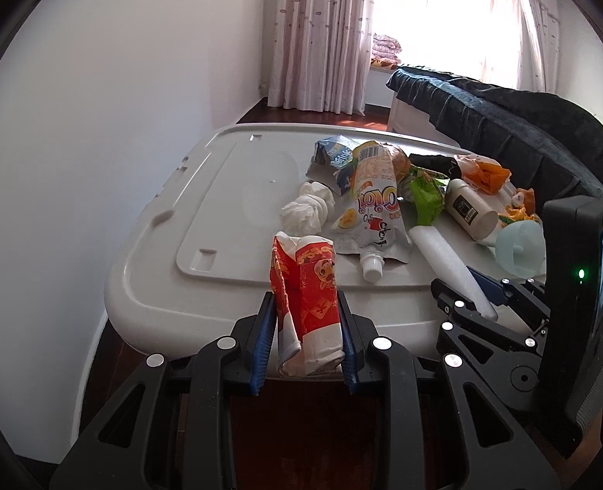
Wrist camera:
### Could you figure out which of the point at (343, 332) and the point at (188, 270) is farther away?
the point at (188, 270)

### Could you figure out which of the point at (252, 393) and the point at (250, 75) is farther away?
the point at (250, 75)

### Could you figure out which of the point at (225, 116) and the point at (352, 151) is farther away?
the point at (225, 116)

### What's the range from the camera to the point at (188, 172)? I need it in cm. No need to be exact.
30 cm

